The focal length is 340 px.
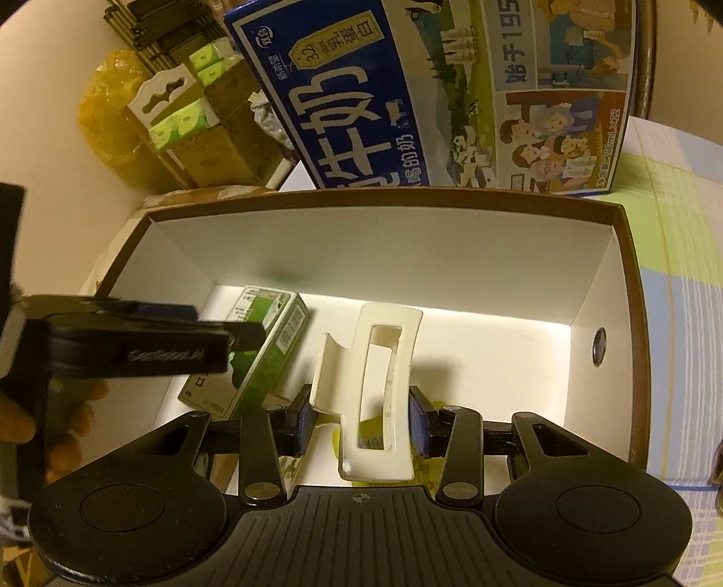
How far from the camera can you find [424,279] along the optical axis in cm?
22.0

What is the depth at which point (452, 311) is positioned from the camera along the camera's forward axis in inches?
9.64

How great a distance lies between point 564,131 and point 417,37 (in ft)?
0.45

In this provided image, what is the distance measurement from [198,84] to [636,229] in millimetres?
1390

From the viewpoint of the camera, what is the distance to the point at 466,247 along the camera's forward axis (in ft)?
0.58

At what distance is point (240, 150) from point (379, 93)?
2.877 ft

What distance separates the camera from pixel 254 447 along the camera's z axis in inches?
2.88

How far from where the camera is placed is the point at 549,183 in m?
0.25

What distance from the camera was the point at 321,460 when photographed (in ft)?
0.72

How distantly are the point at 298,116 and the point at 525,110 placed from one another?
0.17m

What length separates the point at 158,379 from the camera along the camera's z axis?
277 mm

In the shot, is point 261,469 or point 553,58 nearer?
point 261,469

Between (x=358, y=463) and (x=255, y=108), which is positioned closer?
(x=358, y=463)

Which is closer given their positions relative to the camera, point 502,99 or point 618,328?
point 618,328

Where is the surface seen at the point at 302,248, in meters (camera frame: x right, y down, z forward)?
(-0.042, -0.044, 0.230)

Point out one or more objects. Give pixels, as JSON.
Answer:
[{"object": "yellow packet", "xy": [337, 440]}]

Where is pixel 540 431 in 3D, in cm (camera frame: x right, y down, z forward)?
(4.7, 3.2, 7.7)

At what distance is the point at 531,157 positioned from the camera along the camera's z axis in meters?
0.23
